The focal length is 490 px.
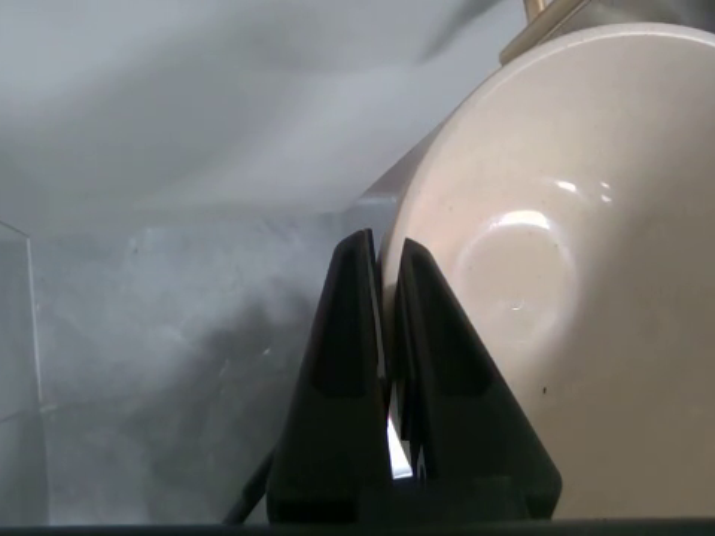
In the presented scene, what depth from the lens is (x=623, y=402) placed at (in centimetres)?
18.0

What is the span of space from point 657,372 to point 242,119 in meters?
0.283

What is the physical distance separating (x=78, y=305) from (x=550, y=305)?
26.30 inches

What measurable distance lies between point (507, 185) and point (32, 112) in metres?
0.273

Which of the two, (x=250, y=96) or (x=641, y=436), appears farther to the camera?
(x=250, y=96)

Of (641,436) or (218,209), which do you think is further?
(218,209)

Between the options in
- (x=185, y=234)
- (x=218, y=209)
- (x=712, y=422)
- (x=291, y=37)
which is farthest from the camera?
(x=185, y=234)

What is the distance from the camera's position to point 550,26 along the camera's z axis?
22.4cm

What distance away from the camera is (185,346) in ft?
2.324

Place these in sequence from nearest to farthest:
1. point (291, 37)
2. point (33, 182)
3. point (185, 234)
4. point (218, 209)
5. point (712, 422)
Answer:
point (712, 422) → point (291, 37) → point (33, 182) → point (218, 209) → point (185, 234)

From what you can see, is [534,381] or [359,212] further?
[359,212]

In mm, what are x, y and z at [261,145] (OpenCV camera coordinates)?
(-77, -98, 389)

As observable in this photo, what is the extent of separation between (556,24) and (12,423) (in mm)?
663

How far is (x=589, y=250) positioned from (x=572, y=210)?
0.017m

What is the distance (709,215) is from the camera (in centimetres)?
16.6

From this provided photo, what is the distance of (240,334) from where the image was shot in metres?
0.736

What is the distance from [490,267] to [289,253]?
0.612 metres

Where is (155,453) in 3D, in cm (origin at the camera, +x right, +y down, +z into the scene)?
(-28.9, 26.5, 68.3)

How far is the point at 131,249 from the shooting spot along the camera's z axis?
696 mm

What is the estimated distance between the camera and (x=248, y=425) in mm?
728

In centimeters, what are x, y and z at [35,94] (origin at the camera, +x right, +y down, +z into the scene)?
(-17.7, -9.5, 26.2)

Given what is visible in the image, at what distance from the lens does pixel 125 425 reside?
673mm

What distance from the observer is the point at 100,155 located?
357 millimetres
